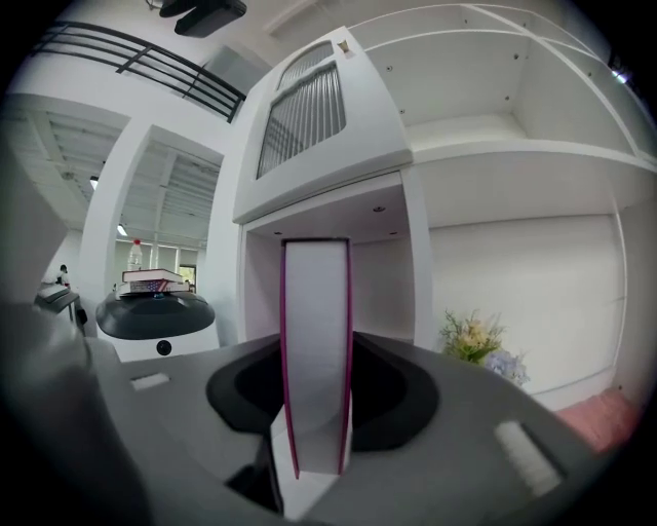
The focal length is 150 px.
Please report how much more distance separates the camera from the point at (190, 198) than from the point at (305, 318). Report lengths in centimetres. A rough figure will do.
194
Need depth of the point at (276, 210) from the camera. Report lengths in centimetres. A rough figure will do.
22
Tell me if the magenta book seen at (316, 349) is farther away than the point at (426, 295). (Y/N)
N
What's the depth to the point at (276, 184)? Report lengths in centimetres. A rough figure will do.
20
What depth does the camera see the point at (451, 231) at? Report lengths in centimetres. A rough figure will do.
28
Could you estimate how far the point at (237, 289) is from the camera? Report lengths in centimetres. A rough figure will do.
26
